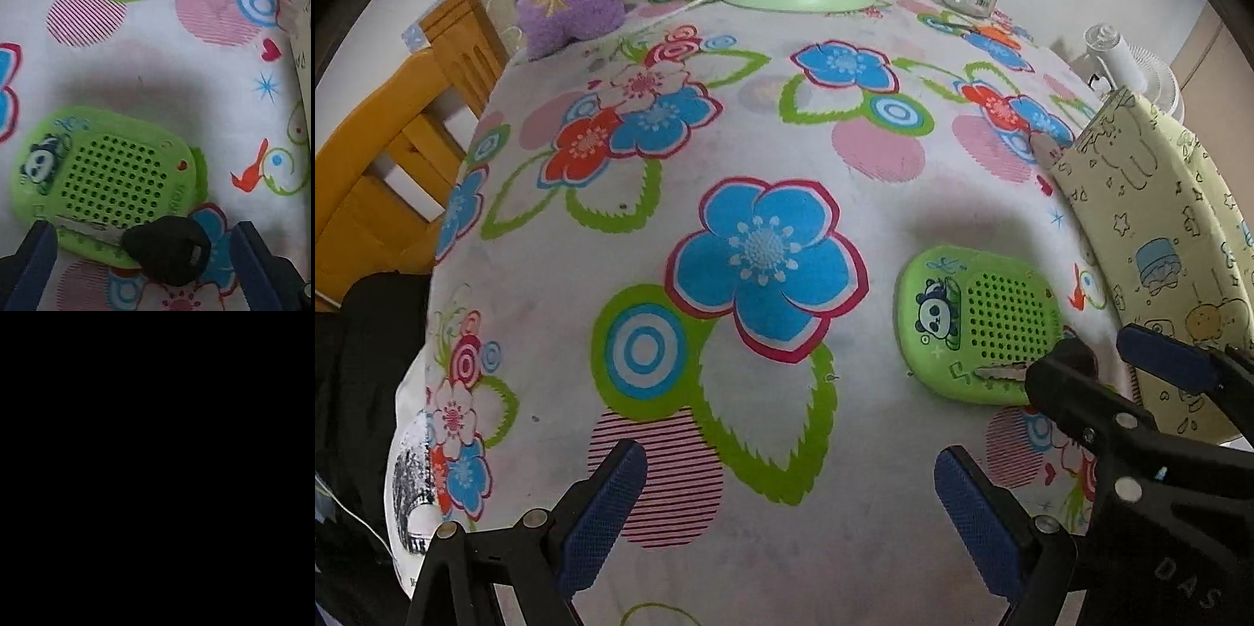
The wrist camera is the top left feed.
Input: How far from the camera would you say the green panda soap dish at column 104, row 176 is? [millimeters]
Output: 157mm
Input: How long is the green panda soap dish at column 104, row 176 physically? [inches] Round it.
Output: 4in
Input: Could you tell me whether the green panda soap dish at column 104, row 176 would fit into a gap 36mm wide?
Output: No
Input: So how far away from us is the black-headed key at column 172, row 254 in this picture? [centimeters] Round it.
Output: 14cm
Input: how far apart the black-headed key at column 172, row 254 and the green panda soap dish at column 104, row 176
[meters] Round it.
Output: 0.05m
